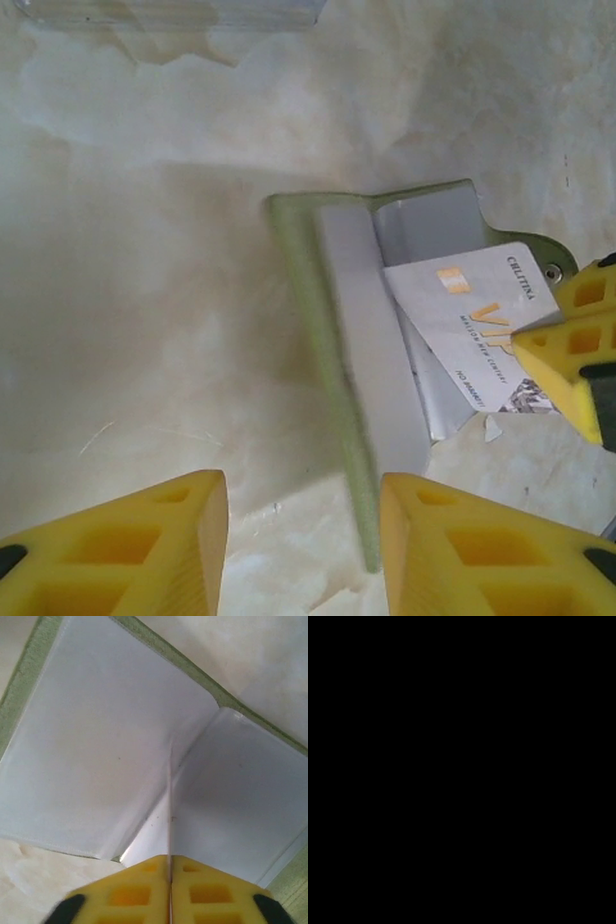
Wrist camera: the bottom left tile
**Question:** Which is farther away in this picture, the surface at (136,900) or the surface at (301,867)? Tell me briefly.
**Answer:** Probably the surface at (301,867).

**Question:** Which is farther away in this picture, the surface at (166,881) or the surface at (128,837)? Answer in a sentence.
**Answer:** The surface at (128,837) is the more distant one.

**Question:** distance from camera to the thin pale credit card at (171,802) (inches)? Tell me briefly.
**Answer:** Close to 4.8 in.

